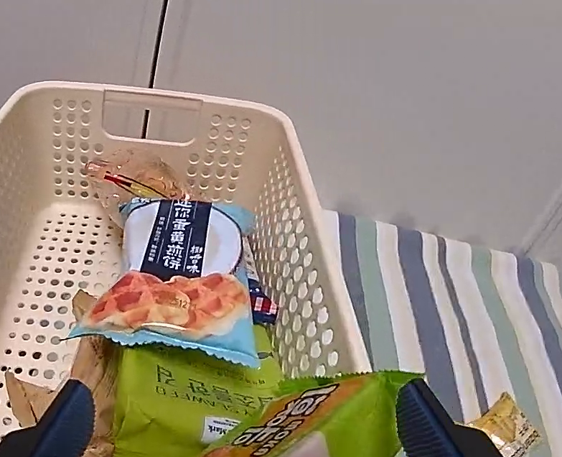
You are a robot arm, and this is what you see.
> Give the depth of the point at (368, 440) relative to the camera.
10.5 cm
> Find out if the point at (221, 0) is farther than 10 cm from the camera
yes
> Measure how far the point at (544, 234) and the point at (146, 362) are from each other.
47.9 cm
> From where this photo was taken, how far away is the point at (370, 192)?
41.4 cm
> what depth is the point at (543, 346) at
37.8 cm
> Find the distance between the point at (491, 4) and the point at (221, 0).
21.5 cm
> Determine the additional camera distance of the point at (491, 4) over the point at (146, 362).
14.5 cm
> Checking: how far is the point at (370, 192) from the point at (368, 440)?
32.7 cm
